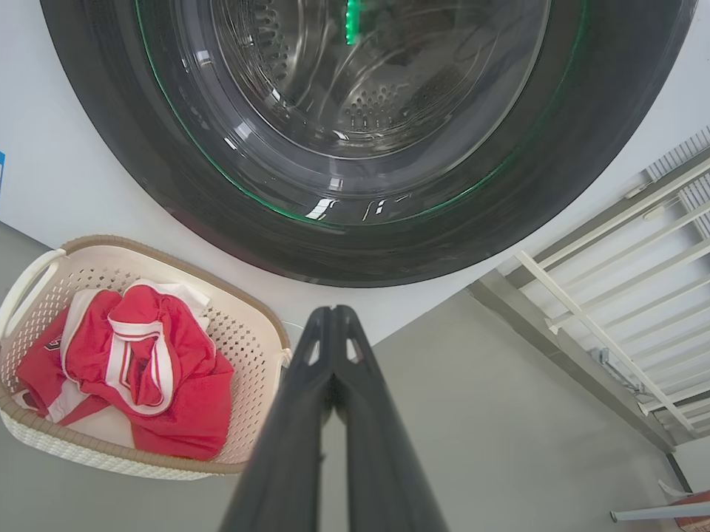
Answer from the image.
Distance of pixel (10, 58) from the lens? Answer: 304 mm
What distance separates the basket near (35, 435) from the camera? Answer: 276 mm
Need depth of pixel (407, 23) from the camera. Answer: 338 mm
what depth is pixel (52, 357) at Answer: 366 mm
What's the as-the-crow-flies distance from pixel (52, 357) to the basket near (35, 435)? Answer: 118 mm
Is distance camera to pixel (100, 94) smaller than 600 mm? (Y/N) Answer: Y
